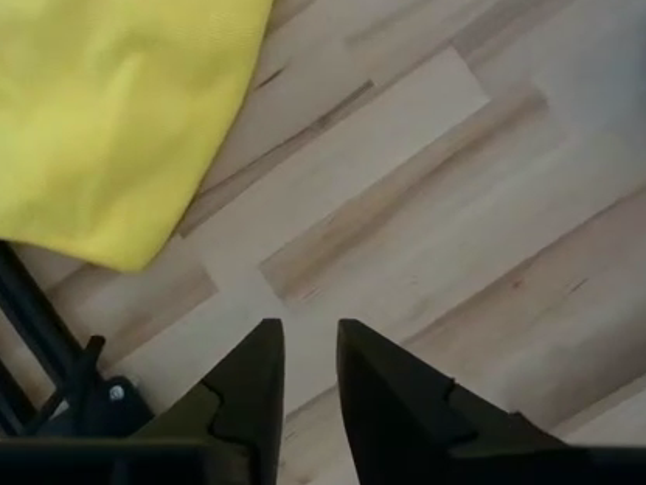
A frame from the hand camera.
Give the pixel coordinates of a yellow cloth. Not visible? Then just say not visible.
Answer:
[114, 108]
Estimate the distance from the camera to the spot at pixel [31, 283]. I need it in centimeters.
Answer:
approximately 31.8 cm
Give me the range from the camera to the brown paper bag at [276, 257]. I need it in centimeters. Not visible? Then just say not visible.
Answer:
not visible
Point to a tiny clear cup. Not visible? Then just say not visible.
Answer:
not visible
3.1 cm — is the spot at pixel [252, 403] closer than that to the camera? (yes/no)
Answer:
no
